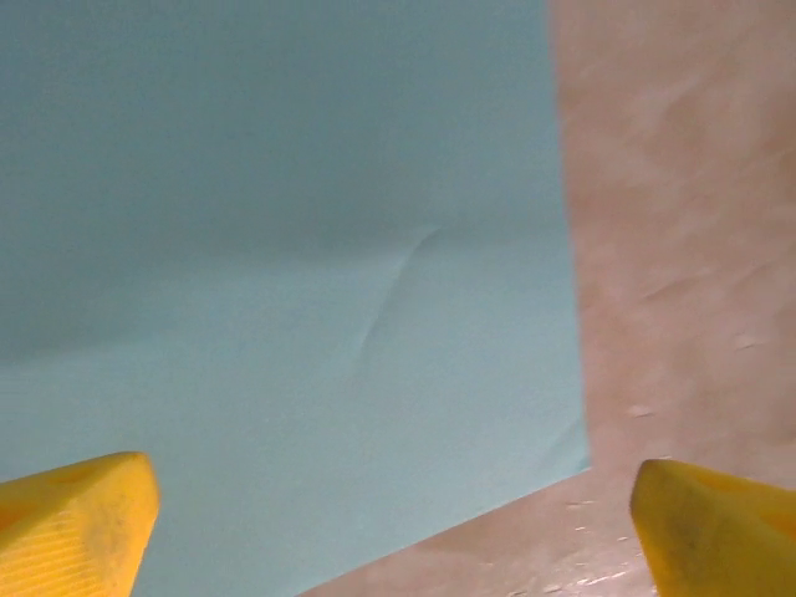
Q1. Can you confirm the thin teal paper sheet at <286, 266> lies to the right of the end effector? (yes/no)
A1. No

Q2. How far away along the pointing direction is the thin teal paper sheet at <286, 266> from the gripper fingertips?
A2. 5.0 centimeters

